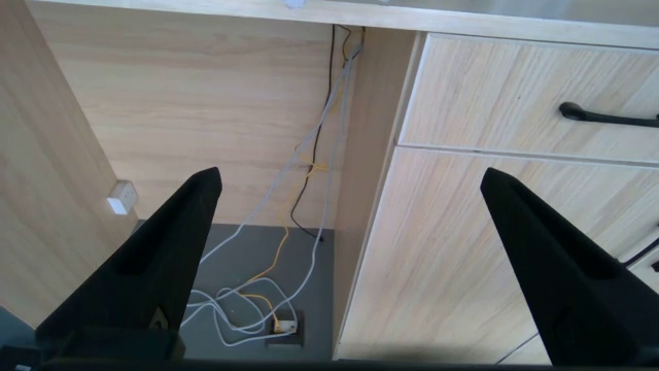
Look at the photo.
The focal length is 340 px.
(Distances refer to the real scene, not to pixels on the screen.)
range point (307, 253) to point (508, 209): 114.1 cm.
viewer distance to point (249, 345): 104.5 cm.
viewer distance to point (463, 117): 33.2 cm.
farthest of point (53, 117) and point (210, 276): Point (210, 276).
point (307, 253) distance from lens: 122.9 cm.
